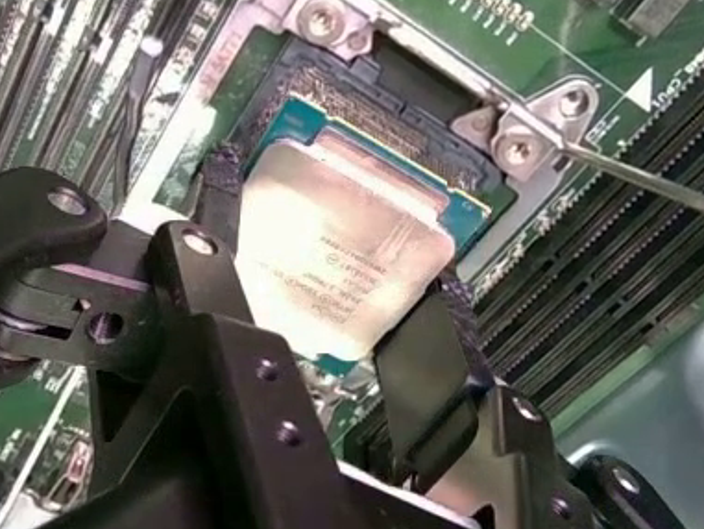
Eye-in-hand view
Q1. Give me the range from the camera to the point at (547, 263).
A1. 0.166 m

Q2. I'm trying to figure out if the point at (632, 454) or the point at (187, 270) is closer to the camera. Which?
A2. the point at (187, 270)

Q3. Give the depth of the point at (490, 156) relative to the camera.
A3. 0.155 m

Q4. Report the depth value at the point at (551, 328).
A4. 0.178 m

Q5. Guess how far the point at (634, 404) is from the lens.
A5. 0.187 m

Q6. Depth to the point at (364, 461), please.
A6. 0.198 m

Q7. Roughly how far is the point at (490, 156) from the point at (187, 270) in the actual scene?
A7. 0.078 m

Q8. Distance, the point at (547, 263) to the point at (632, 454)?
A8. 0.053 m

